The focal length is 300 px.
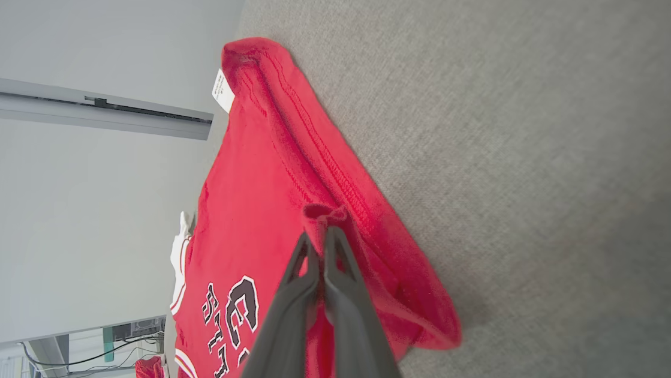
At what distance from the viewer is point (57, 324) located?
3.106 ft

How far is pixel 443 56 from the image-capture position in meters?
0.109

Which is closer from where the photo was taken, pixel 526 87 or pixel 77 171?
pixel 526 87

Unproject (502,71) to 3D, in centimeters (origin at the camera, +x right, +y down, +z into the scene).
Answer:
(5.0, -3.5, 9.4)

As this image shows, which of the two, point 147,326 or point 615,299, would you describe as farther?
point 147,326

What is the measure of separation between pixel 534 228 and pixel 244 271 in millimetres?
188

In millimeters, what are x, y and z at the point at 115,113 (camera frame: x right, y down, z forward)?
(-432, -148, 562)

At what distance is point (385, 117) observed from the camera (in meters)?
0.127

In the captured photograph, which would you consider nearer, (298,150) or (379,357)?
(379,357)

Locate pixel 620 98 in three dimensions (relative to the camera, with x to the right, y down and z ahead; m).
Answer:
(0.068, -0.022, 0.073)

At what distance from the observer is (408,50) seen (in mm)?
120

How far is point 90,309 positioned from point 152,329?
1027 mm

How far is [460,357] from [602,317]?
4.4cm

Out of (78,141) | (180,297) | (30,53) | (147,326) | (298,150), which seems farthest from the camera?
(147,326)

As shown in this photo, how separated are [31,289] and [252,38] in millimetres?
1092

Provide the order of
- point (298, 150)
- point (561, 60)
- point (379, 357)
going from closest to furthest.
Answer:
point (379, 357)
point (561, 60)
point (298, 150)

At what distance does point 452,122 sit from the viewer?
10.5 centimetres

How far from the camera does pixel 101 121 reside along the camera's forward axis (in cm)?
55.4

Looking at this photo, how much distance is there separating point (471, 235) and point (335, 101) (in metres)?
0.091

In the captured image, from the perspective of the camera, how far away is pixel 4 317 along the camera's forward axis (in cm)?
80.2

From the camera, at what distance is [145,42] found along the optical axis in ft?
1.650

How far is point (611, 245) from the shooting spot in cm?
7.3
